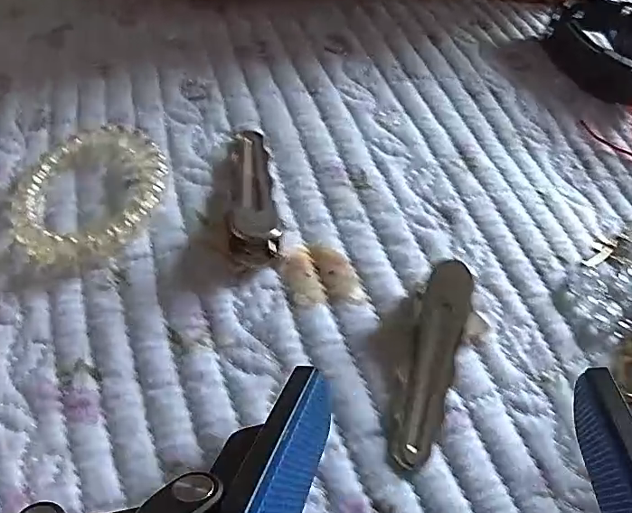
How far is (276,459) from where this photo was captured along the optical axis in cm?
9.0

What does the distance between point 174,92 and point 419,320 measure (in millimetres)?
123

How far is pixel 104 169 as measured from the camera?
0.564 feet

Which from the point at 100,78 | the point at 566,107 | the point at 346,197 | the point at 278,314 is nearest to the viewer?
the point at 278,314

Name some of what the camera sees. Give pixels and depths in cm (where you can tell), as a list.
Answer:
- metal hair clip [429,365]: 14.0 cm
- clear bead bracelet [95,198]
- black watch [615,49]

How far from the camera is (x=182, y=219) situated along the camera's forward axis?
0.539ft

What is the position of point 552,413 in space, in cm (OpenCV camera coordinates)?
(6.2, 4.4, 13.8)

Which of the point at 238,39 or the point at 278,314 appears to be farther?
the point at 238,39

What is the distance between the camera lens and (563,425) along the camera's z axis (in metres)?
0.136

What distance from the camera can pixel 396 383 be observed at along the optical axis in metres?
0.140

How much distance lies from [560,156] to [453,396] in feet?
0.386

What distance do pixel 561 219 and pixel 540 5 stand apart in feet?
0.561

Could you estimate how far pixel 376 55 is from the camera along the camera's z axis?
226mm

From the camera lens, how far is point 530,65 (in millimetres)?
238

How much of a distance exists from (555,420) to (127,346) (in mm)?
115

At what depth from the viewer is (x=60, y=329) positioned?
139 millimetres

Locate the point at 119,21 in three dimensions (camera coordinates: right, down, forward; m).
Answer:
(-0.093, -0.101, 0.223)

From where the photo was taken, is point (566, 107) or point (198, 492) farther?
point (566, 107)
